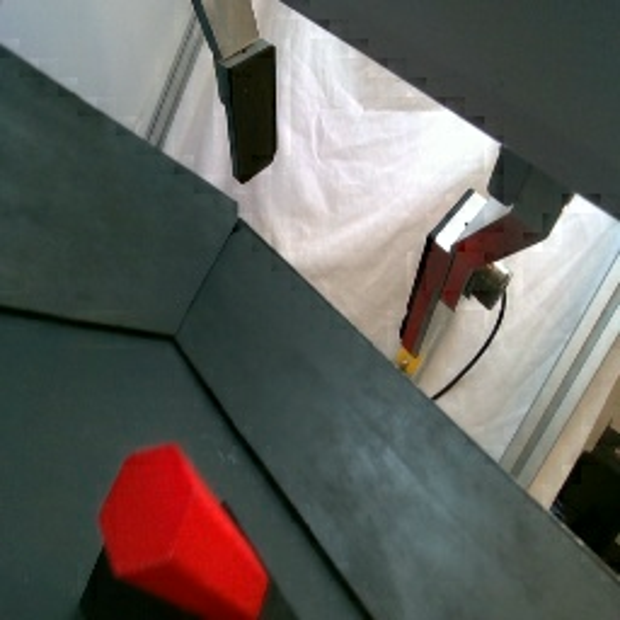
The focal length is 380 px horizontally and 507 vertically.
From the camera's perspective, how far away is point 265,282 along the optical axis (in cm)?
59.3

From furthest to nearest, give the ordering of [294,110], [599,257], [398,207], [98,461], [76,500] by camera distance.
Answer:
[294,110] → [398,207] → [599,257] → [98,461] → [76,500]

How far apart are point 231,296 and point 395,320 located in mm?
264

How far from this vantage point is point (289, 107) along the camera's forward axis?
2.469 ft

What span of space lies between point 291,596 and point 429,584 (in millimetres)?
143

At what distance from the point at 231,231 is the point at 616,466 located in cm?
437.0

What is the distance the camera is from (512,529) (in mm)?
399

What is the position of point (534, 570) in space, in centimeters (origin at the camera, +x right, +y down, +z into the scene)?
(23.3, 19.5, 37.9)

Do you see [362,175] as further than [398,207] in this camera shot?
Yes

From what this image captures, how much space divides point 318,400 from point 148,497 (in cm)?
33.9

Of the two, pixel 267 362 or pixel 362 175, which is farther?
pixel 362 175

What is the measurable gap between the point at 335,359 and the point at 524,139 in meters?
0.453

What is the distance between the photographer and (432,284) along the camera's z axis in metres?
0.124

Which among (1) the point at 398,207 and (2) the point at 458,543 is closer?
(2) the point at 458,543

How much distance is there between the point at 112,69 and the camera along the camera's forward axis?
910 millimetres

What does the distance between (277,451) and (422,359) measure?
251 millimetres

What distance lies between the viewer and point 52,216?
16.19 inches

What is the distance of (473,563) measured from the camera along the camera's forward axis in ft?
1.252

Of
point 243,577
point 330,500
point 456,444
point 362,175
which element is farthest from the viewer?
point 362,175

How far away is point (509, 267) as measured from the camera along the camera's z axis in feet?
1.799

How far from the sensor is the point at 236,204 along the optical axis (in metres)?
0.683

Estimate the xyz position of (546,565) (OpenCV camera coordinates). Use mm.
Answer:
(247, 193, 381)

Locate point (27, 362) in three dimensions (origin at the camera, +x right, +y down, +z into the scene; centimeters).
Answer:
(-25.1, 3.4, 34.4)
